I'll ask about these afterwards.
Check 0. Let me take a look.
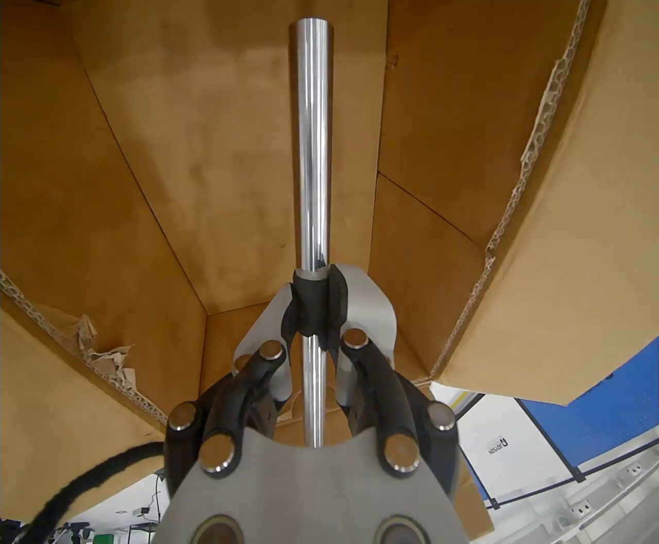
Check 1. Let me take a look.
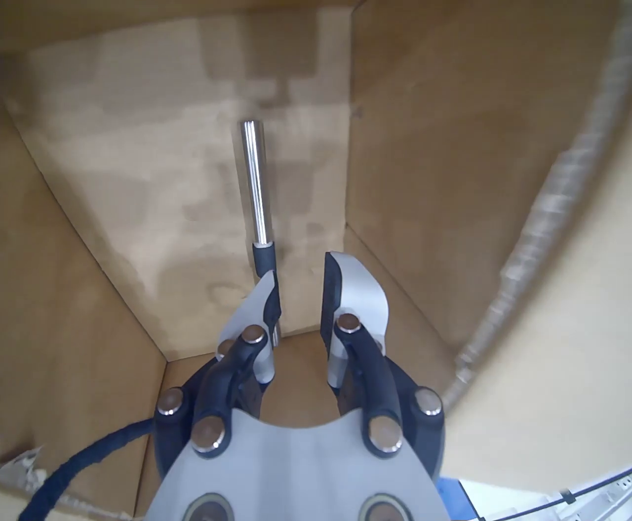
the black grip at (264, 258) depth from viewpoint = 8 inches
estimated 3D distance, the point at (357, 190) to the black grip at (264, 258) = 4 inches
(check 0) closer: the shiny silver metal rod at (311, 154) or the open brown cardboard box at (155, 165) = the shiny silver metal rod
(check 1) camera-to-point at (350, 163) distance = 7 inches
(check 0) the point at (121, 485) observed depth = 7 inches
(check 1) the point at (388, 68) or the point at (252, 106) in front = the point at (388, 68)
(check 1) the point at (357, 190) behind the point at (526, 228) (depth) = 5 inches
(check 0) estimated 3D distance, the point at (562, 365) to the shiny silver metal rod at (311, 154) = 9 inches
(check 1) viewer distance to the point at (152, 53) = 5 inches
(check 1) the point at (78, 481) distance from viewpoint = 5 inches
